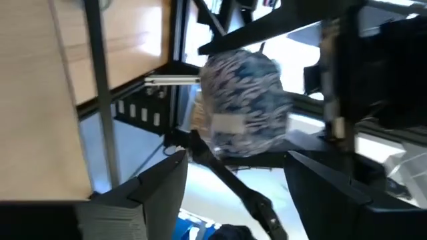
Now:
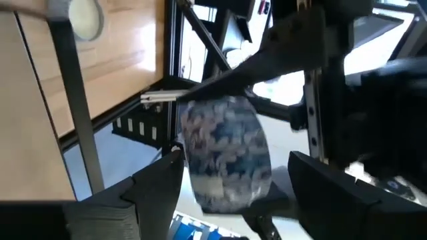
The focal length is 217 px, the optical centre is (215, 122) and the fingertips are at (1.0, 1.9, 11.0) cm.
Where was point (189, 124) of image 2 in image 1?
[211, 68]
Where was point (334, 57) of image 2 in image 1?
[353, 6]
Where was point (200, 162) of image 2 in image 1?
[223, 100]
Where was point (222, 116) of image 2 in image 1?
[245, 60]
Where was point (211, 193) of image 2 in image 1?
[233, 131]
